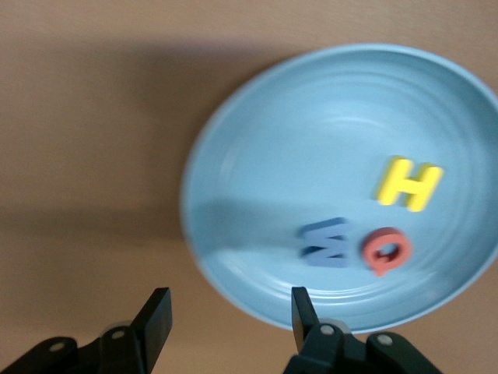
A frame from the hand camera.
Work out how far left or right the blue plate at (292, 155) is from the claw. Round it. Right: 0.04 meters.
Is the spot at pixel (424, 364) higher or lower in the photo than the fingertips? Lower.
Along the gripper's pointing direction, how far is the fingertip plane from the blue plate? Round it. 0.03 meters.
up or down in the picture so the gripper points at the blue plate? Up.
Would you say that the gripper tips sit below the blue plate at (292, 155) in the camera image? Yes.
